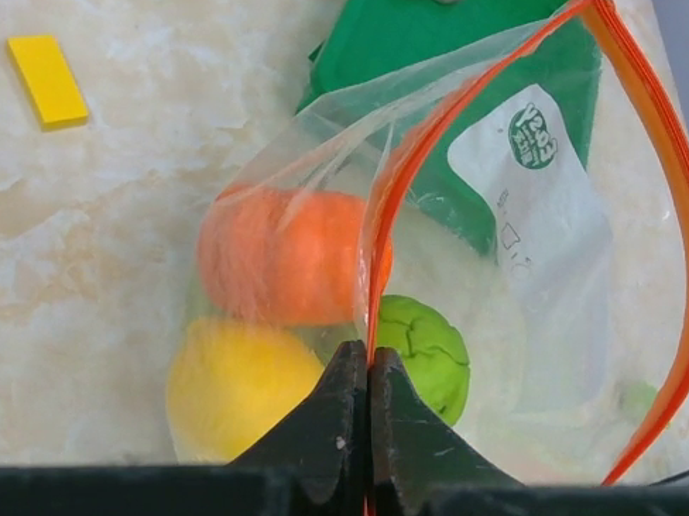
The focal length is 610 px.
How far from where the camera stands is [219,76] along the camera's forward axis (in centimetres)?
41.7

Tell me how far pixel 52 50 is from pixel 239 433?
251 mm

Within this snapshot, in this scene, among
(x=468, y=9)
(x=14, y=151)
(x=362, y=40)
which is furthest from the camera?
(x=468, y=9)

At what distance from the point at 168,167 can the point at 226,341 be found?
182 mm

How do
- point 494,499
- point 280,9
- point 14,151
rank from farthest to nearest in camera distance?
point 280,9, point 14,151, point 494,499

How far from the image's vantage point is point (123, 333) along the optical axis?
33.7 centimetres

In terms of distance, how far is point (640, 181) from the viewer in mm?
682

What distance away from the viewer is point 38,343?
1.028 ft

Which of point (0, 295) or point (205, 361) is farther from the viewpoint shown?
point (0, 295)

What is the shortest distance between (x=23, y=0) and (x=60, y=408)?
23.2 centimetres

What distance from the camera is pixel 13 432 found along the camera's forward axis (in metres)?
0.30

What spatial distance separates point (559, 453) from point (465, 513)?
1.681ft

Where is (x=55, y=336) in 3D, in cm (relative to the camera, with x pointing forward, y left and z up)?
(31.9, 14.9, -4.1)

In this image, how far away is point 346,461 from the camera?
3.11 inches

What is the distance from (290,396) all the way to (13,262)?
18.4 centimetres

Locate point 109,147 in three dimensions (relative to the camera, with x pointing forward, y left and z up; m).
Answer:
(0.363, 0.137, 0.064)

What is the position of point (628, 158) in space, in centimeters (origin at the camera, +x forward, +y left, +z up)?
(68.2, -32.3, 11.3)

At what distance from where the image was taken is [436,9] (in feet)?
1.84

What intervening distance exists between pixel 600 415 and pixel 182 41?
457 millimetres

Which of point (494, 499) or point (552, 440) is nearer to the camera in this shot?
point (494, 499)

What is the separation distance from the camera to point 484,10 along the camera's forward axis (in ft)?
1.98

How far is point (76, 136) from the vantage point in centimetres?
35.4

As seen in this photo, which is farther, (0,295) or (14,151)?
(14,151)
